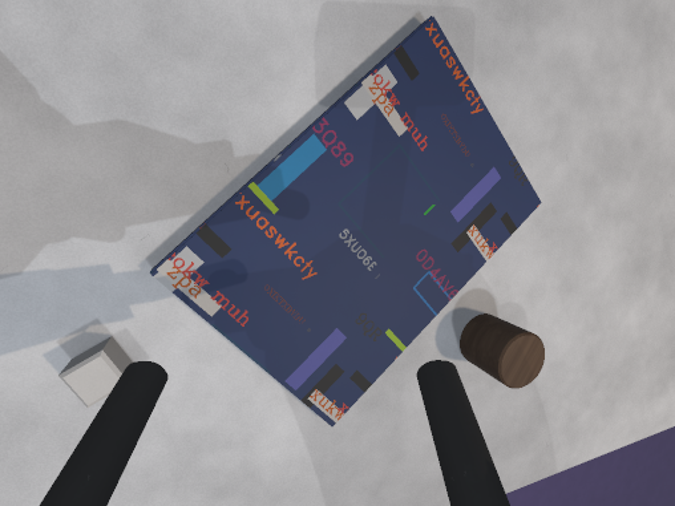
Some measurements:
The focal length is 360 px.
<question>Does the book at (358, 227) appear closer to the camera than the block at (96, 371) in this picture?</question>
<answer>No.</answer>
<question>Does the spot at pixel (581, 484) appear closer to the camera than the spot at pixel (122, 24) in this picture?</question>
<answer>No.</answer>
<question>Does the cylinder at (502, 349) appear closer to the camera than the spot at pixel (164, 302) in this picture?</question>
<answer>No.</answer>
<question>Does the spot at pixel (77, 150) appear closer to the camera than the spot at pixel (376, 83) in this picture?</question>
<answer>Yes.</answer>
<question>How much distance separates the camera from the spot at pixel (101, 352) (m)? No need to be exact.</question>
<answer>Approximately 0.14m.</answer>
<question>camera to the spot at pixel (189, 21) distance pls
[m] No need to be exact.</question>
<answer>Approximately 0.15m.</answer>
